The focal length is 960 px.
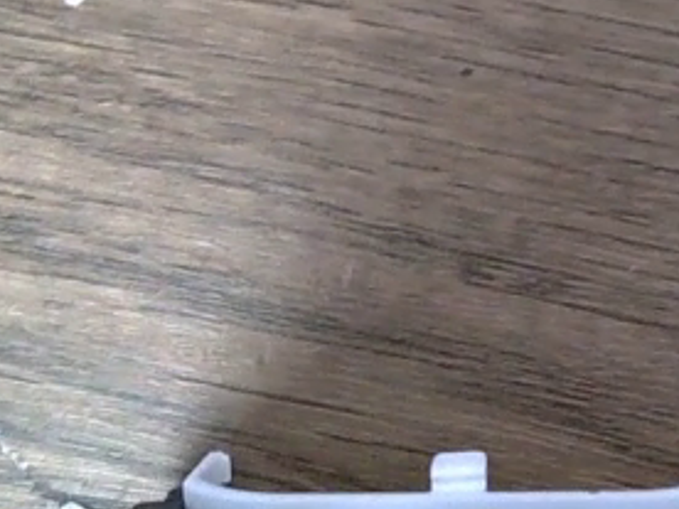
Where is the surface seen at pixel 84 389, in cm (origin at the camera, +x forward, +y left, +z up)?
(10.6, 2.6, -1.4)

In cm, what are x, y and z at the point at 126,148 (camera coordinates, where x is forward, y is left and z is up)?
(10.2, 2.1, 1.1)

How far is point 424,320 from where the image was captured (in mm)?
97

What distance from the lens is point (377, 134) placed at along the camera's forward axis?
96mm

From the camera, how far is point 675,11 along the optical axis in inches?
3.45

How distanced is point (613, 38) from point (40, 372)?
68mm

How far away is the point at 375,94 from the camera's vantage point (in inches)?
3.75

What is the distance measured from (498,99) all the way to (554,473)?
0.04m

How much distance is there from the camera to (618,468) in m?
0.10

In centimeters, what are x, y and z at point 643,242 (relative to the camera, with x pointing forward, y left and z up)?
(9.1, -3.0, 0.1)

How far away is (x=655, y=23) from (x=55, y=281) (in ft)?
0.22

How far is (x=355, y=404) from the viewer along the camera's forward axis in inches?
3.94

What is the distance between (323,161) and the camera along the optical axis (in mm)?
97

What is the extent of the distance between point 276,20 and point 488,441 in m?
0.05

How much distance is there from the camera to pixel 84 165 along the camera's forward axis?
0.338ft

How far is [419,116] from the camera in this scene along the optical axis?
0.310ft

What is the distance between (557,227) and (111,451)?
5.2cm
